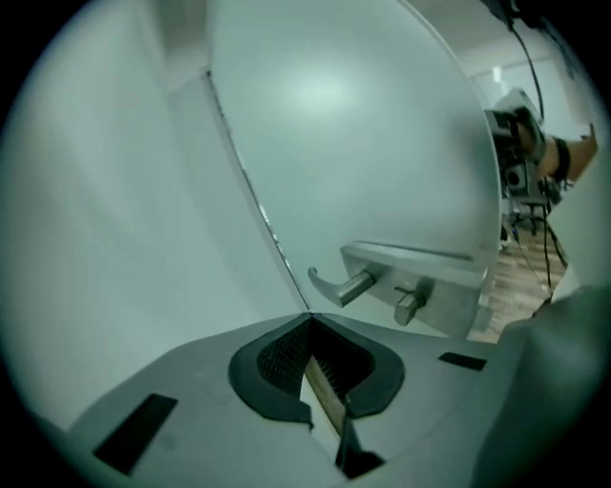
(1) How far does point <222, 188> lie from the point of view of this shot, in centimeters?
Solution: 70.4
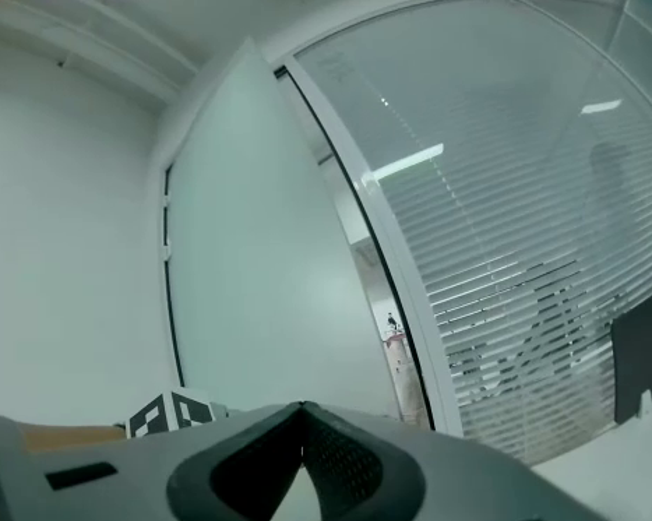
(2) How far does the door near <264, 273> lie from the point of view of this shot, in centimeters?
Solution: 62.4
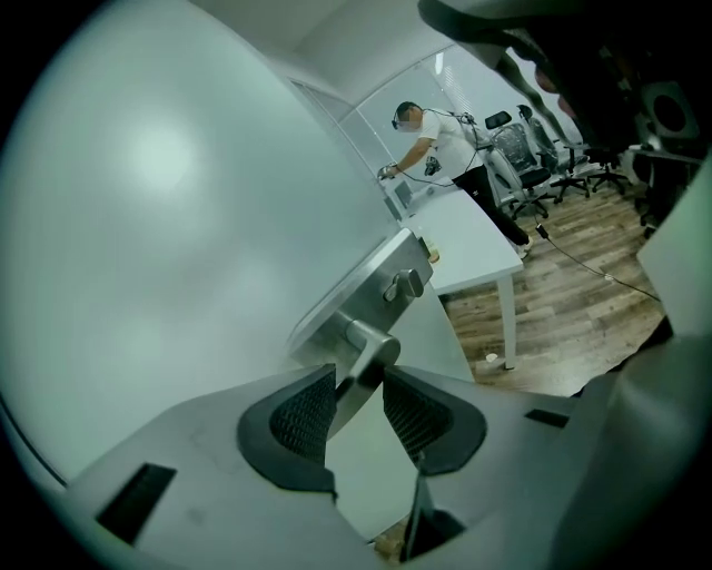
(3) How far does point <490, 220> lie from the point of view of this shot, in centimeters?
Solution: 63.5
